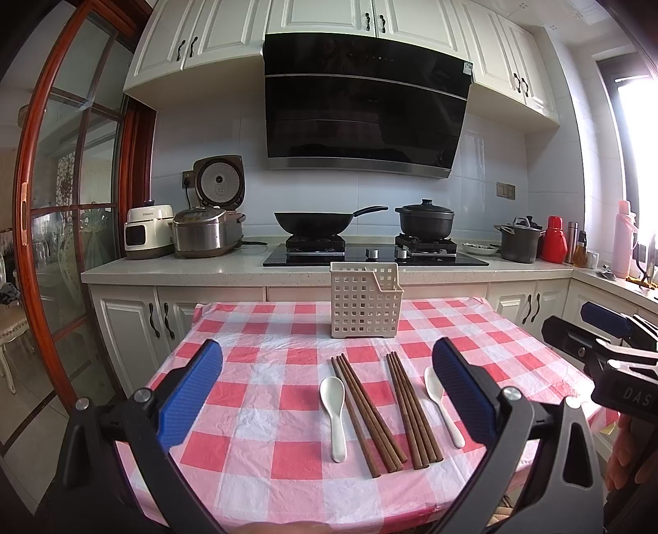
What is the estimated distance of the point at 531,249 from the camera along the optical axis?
84.0 centimetres

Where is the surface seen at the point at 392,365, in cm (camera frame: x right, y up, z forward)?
(11.1, -16.6, 41.0)

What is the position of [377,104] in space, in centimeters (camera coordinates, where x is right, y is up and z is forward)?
(20.7, 70.1, 89.5)

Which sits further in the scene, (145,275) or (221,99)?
(221,99)

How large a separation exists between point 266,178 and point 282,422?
1.128 m

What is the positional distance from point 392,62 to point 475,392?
114.5cm

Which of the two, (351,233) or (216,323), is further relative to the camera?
(351,233)

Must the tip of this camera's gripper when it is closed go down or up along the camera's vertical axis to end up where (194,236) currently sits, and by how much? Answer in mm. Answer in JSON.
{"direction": "up", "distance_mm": 158}

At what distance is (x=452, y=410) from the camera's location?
28.9cm

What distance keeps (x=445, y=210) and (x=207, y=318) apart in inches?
35.52

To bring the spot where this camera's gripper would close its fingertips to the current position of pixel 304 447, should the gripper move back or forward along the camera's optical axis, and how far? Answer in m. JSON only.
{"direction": "forward", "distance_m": 0.115}

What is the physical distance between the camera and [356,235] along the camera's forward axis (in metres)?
1.272

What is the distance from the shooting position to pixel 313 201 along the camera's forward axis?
1217 millimetres

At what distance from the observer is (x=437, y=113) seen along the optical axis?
910mm

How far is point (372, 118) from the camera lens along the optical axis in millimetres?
941

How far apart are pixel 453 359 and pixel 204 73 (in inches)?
49.93

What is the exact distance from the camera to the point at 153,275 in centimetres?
66.1

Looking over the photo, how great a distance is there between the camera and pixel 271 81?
798mm

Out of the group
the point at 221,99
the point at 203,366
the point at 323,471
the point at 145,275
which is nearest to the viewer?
the point at 203,366

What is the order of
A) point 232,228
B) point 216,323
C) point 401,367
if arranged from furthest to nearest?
point 232,228 → point 216,323 → point 401,367

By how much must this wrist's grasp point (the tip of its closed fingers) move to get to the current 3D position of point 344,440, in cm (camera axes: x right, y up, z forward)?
(2.0, -16.4, 11.7)

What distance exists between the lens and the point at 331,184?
3.947ft

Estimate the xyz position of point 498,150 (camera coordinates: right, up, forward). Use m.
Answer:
(1.069, 0.753, 1.199)

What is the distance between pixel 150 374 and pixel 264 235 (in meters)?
0.849

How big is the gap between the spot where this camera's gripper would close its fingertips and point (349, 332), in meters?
0.396

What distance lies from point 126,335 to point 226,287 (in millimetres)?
515

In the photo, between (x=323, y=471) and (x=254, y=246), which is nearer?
(x=323, y=471)
